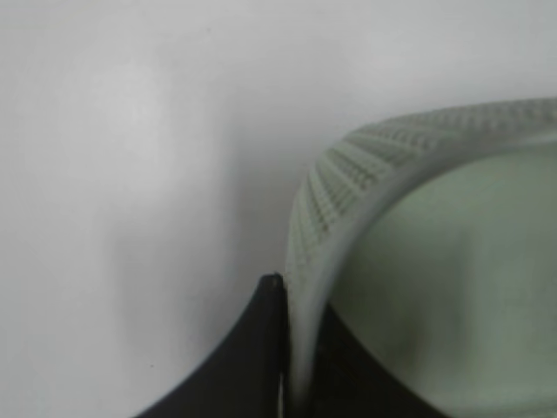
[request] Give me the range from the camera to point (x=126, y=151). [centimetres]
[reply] 18.1 centimetres
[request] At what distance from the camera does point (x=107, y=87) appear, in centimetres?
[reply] 17.6 centimetres
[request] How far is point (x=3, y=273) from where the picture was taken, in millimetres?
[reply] 187 millimetres
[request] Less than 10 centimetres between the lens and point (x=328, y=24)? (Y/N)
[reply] N
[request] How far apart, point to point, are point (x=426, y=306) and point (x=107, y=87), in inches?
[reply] 6.2 inches
